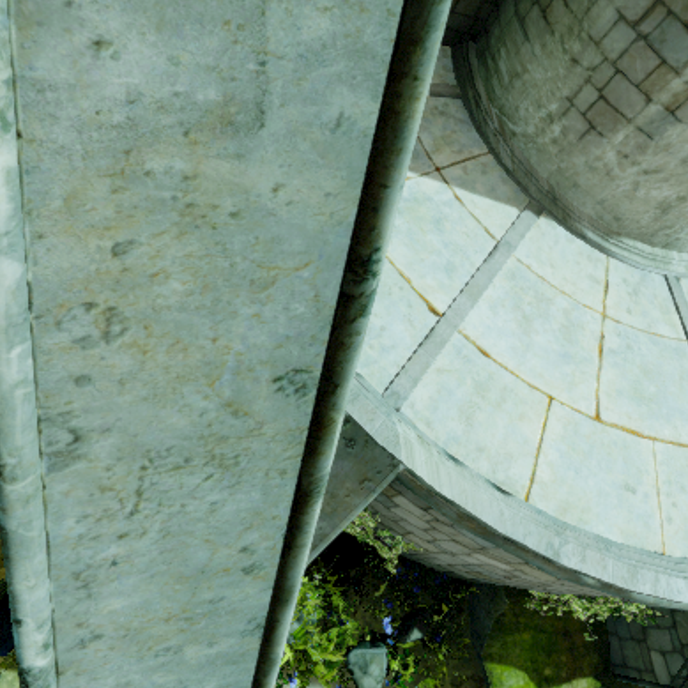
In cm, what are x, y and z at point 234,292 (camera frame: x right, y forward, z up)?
(-24, 129, 12)

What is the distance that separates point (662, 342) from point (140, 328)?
25.0 feet

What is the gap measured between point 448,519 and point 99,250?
5.31 metres

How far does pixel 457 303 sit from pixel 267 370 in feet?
17.4

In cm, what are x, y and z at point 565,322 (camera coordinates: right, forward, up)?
(280, 691, 29)

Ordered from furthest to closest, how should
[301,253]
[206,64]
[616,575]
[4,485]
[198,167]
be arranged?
[616,575], [4,485], [301,253], [198,167], [206,64]

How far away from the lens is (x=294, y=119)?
1.06 metres

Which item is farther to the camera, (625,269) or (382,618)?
(382,618)

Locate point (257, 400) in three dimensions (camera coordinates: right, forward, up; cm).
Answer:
(-21, 151, -13)

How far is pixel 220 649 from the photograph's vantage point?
86.5 inches

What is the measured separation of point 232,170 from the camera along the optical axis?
1105mm

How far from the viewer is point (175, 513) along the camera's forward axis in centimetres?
170

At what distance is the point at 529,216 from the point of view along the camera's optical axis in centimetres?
729

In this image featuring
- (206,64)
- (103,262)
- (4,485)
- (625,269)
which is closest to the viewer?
(206,64)

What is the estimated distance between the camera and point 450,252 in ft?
22.2

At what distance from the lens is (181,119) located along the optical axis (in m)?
1.02

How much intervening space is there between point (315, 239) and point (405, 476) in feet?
15.5

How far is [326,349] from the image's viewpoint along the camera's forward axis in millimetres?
1448

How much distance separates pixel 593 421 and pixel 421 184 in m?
3.55

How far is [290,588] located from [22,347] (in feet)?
3.92

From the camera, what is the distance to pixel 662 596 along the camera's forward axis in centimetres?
587

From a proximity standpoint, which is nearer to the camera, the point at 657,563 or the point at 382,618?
the point at 657,563
